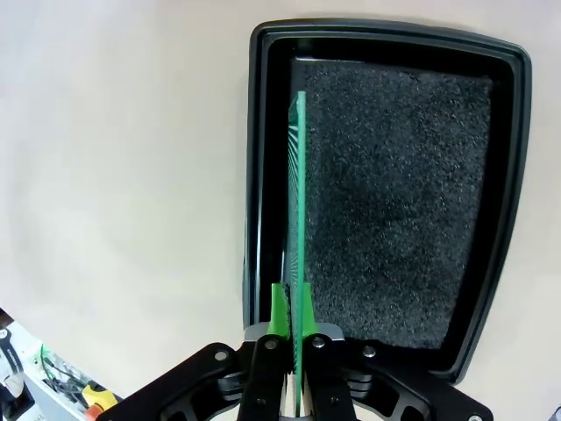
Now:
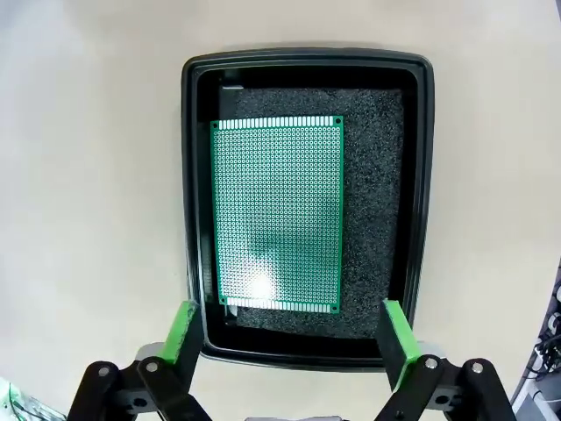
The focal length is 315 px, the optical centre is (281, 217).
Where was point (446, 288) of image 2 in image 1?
[513, 304]
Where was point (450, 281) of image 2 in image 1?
[518, 296]
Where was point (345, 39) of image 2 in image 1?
[430, 18]
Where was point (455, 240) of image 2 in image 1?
[529, 253]
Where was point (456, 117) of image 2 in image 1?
[543, 117]
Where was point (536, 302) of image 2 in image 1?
out of view
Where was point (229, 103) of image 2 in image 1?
[300, 78]
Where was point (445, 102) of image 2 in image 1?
[533, 99]
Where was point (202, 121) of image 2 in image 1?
[271, 94]
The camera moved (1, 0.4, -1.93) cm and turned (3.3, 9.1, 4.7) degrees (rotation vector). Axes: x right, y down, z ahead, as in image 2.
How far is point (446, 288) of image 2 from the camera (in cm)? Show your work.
Same point in image 1: (513, 304)
Lens distortion: too large to triangulate
Depth ≈ 19.0 cm
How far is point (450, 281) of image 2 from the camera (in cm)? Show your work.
Same point in image 1: (518, 296)
Lens distortion: too large to triangulate
Depth ≈ 18.9 cm
